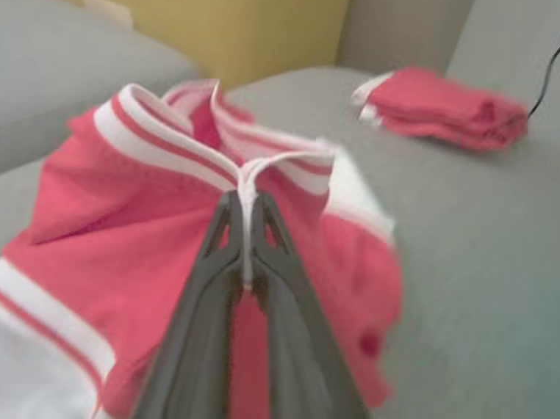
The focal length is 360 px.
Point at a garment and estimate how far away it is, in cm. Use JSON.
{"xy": [417, 104], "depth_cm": 37.6}
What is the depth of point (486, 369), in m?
0.19
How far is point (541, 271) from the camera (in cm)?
25.4
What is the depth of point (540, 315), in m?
0.22
